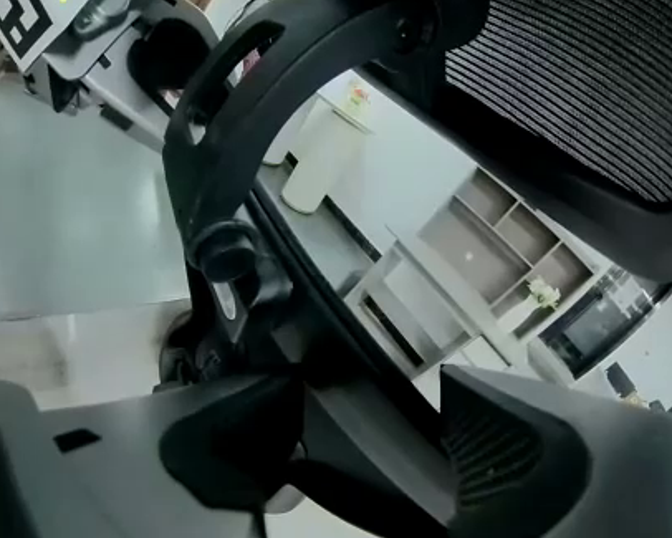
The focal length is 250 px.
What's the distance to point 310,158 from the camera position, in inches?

Maybe 62.5 in.

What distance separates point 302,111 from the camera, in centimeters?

Roughly 180.8 cm from the viewpoint.

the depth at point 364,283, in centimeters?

Around 157.5 cm.

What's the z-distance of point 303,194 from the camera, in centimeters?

Looks like 170.0 cm.

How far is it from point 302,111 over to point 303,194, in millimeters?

I get 760 mm.

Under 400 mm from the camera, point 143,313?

No

